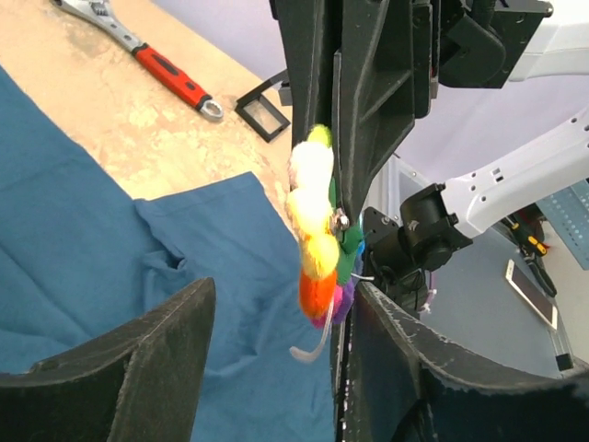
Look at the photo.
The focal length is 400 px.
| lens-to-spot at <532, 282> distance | 86.1 centimeters |
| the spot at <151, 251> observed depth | 39.0 centimeters |
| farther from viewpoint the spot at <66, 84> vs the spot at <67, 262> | The spot at <66, 84> |
